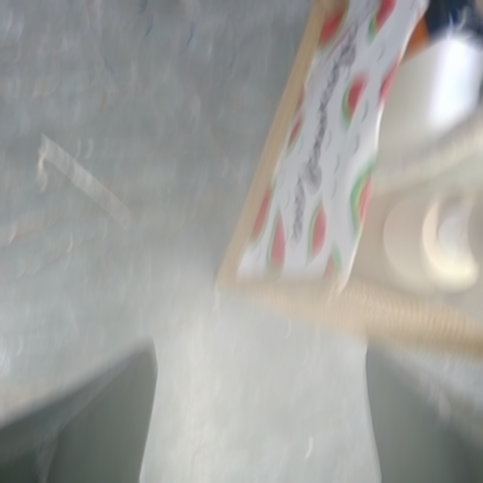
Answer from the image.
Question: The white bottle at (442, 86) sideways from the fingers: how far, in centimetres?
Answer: That's 7.8 centimeters to the right.

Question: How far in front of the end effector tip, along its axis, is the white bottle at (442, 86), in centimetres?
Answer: Around 11.5 centimeters to go.

